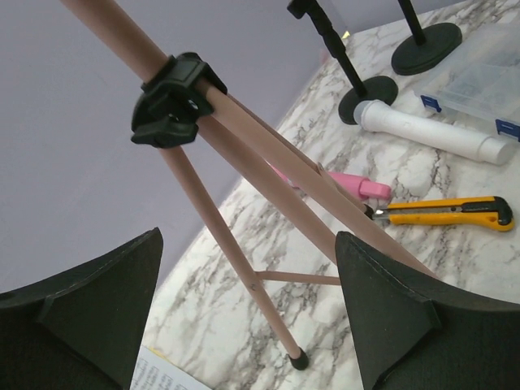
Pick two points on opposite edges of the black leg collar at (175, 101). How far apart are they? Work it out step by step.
Physical span ≈ 5.2 cm
Endpoints: (147, 144), (202, 61)
Span in the image = √((202 - 147)² + (144 - 61)²) = 100 px
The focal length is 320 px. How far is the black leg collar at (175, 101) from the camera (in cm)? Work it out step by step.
Depth = focal length · physical span / span in the image = 320 · 5.2 / 100 = 16.6 cm
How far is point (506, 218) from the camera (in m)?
0.305
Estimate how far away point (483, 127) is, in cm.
39.1
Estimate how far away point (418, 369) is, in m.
0.073
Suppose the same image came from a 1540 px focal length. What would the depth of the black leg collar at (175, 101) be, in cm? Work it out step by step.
Depth = focal length · physical span / span in the image = 1540 · 5.2 / 100 = 80.1 cm
